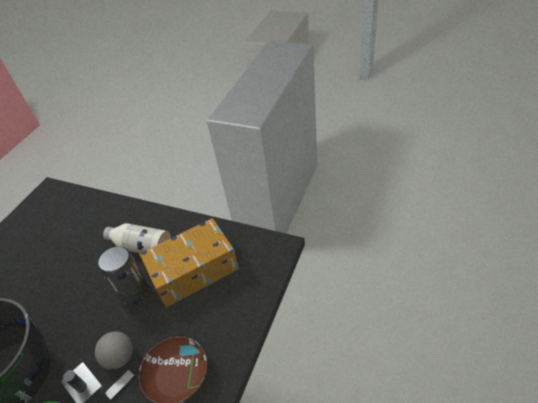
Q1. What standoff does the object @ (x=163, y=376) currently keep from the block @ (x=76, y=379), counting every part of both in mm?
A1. 71

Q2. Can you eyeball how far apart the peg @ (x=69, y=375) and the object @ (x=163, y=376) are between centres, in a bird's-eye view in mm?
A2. 169

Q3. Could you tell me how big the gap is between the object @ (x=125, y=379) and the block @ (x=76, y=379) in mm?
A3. 6

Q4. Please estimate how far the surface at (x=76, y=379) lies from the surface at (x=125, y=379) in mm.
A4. 86

